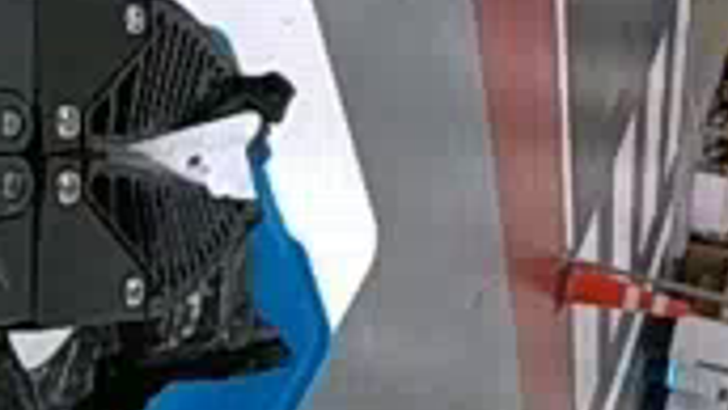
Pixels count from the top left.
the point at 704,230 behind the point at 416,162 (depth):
20.5 feet
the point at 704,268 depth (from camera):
30.1 feet
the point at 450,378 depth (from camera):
12.8 feet
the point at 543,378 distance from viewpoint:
17.5 feet
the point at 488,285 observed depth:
13.2 feet
